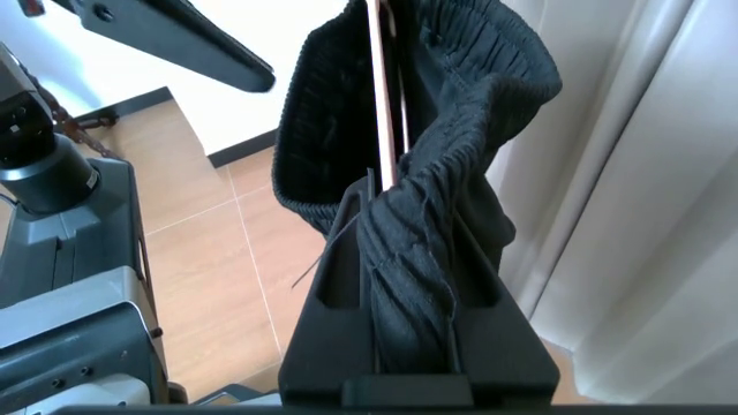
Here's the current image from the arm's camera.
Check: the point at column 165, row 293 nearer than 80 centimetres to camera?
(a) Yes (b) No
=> b
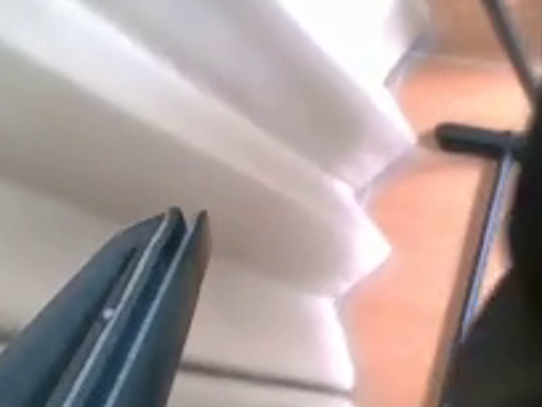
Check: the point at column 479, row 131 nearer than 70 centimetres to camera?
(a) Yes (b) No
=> b
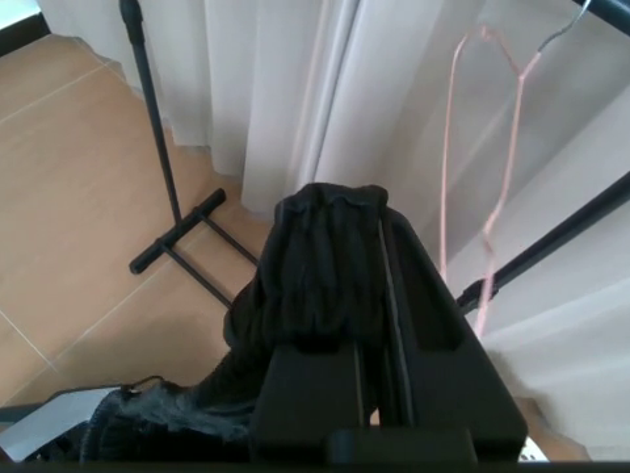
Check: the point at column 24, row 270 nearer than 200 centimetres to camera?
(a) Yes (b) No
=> a
